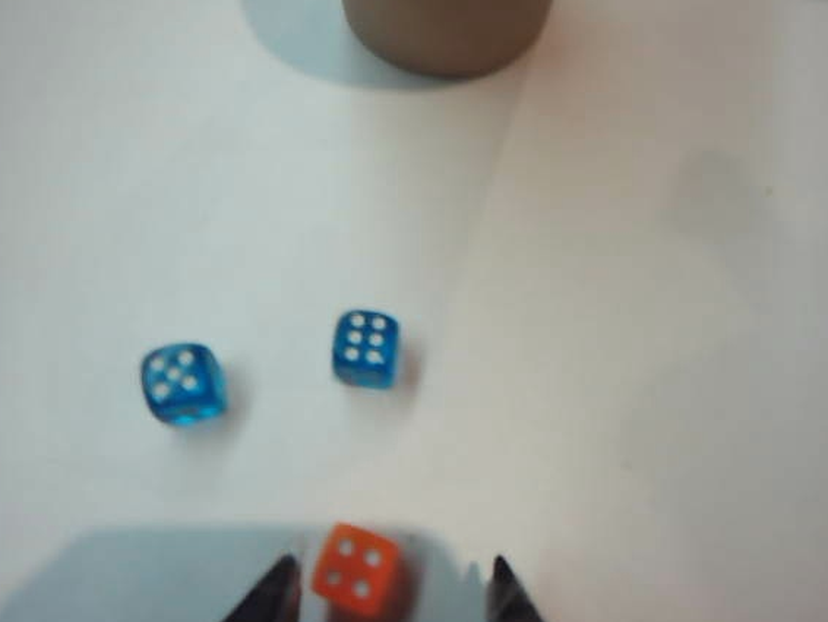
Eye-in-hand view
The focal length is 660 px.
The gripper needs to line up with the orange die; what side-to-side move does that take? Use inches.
Left 0.3 in.

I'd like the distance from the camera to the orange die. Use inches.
4.3 in.

